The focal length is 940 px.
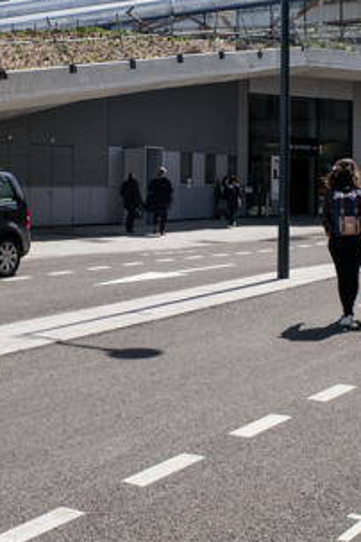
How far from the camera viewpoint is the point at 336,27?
32.9 meters

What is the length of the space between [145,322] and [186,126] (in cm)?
2168

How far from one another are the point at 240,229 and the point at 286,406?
2143cm

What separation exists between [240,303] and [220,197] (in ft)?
56.0

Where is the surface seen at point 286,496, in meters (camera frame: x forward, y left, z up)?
(4.86, -0.52, -1.10)

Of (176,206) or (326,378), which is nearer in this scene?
(326,378)

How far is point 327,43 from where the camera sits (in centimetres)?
3240

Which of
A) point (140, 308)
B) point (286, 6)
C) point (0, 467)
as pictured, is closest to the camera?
point (0, 467)

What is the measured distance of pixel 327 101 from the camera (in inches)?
1476

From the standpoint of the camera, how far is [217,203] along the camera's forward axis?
33166 mm

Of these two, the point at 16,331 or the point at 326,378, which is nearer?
the point at 326,378

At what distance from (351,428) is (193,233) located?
20.4 metres

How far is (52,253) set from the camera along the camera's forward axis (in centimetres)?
1953

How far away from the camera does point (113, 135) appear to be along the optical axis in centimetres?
2863

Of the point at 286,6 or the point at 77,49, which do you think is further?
the point at 77,49

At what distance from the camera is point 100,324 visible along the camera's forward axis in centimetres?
1025

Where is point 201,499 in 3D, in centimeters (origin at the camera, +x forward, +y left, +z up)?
(481, -10, -111)

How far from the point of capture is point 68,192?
90.2ft

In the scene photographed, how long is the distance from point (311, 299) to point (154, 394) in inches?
233

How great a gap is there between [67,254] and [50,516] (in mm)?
14809

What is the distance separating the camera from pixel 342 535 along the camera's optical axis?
4.35 m

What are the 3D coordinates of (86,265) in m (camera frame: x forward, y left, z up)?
(17.09, 1.69, 0.11)

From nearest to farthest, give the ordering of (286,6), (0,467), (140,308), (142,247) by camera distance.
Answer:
(0,467), (140,308), (286,6), (142,247)
